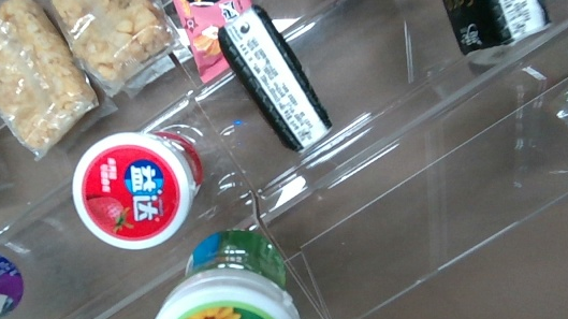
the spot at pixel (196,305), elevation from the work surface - 0.232 m
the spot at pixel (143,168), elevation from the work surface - 0.171 m
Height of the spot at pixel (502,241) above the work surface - 0.000 m
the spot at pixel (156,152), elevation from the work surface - 0.171 m
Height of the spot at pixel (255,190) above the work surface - 0.000 m
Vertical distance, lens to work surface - 0.359 m
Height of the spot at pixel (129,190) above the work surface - 0.171 m
